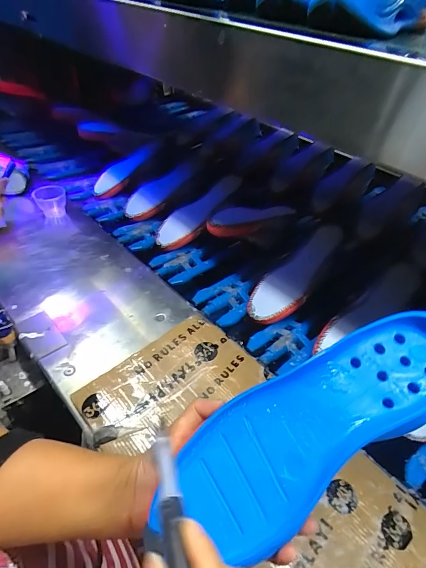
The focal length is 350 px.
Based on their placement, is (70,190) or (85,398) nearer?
(85,398)

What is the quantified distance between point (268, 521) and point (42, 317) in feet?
1.489

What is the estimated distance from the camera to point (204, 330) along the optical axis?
543mm

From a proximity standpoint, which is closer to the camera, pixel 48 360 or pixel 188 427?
pixel 188 427

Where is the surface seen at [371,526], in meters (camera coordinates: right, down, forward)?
(0.168, 0.258, 0.358)

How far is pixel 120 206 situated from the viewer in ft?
2.829

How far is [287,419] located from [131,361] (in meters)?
0.285

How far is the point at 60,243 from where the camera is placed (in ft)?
2.324

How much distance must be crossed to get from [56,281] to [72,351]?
0.169 m

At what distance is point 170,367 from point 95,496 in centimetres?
23.1

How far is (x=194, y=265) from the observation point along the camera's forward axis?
2.411 feet

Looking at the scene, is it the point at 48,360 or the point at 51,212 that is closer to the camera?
the point at 48,360

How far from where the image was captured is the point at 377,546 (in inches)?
13.57

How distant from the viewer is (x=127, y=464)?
288 millimetres

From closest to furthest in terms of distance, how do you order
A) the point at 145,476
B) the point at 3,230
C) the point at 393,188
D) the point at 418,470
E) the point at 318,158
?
the point at 145,476, the point at 418,470, the point at 3,230, the point at 393,188, the point at 318,158

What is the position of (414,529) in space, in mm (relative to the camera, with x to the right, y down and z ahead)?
(215, 261, 356)

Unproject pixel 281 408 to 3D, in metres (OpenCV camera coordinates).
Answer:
(0.056, 0.103, 0.282)

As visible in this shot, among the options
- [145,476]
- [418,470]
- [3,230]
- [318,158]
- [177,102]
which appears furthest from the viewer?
[177,102]

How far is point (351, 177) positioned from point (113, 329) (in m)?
0.774

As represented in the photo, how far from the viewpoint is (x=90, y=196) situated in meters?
0.913

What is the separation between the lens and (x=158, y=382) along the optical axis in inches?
18.77

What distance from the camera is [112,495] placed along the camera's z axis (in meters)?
0.272

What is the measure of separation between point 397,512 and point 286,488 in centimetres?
21.1
